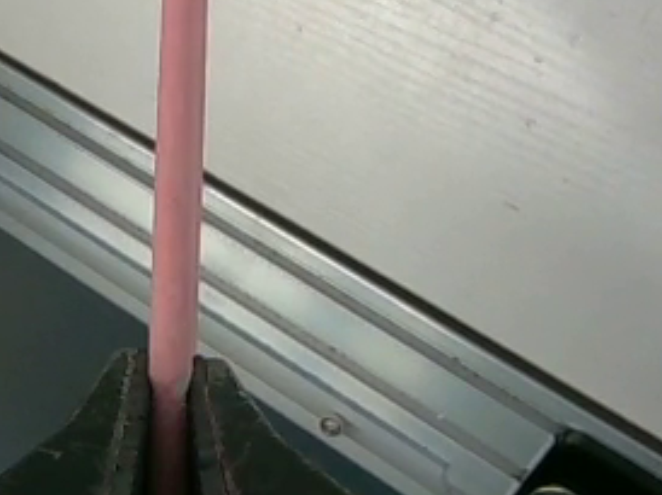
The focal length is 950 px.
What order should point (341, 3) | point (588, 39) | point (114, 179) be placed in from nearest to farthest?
point (588, 39), point (341, 3), point (114, 179)

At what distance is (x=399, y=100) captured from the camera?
0.388m

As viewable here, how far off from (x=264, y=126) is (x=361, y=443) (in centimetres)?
15.7

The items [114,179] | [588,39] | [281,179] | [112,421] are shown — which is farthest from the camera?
[114,179]

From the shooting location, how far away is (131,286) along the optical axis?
18.69 inches

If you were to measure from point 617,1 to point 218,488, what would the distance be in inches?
11.85

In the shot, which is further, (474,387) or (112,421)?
(474,387)

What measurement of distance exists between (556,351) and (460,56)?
0.410ft

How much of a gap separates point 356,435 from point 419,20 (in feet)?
0.643

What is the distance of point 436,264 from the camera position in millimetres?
406

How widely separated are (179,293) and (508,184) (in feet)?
0.879

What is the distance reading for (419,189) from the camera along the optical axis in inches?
15.64

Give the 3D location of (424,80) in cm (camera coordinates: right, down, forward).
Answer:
(3.5, -6.5, 38.1)

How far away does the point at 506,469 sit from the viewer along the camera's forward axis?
0.434 metres

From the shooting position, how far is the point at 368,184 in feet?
1.328

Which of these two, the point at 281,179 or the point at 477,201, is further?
the point at 281,179

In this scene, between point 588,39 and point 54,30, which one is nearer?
point 588,39

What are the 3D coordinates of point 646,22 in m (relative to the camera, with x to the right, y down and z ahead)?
(0.107, -0.077, 0.347)

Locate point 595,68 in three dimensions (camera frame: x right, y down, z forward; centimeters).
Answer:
(9.3, -6.4, 35.9)

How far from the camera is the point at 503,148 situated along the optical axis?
381 mm

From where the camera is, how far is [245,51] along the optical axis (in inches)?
15.91

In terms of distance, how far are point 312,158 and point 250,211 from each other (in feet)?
0.142

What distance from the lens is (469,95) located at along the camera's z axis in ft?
1.238
